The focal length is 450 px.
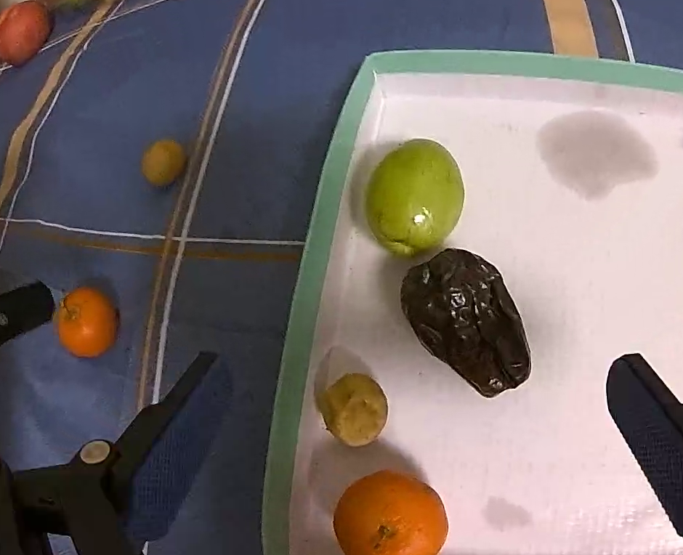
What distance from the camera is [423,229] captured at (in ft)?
0.527

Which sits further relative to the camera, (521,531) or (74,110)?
(74,110)

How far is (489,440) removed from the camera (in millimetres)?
154

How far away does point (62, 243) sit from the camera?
0.255 meters

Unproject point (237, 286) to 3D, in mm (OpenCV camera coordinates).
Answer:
(-49, 5, 208)

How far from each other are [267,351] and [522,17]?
0.226 m

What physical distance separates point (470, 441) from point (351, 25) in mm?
238

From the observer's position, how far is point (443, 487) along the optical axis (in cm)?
15.4

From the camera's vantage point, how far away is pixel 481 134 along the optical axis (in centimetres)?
19.5

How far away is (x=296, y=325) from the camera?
0.541 ft

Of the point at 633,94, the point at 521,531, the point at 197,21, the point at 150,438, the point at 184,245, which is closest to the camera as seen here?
the point at 150,438

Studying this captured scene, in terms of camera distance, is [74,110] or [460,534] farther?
[74,110]

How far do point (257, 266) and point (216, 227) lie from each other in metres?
0.035

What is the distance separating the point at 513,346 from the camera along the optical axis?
14.4 centimetres

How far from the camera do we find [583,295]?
0.525ft

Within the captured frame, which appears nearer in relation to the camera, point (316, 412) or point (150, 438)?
point (150, 438)

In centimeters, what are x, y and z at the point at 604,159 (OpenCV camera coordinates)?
(12.1, -5.3, 17.4)

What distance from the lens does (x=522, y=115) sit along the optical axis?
0.632 ft

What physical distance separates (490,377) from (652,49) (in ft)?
0.672

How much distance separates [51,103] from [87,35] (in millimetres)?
93

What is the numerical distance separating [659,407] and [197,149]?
25.0cm

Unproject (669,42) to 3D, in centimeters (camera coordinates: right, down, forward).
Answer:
(18.6, -13.4, 17.8)

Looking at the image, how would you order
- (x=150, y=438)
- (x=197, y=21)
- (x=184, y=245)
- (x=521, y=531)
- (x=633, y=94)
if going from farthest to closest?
(x=197, y=21), (x=184, y=245), (x=633, y=94), (x=521, y=531), (x=150, y=438)
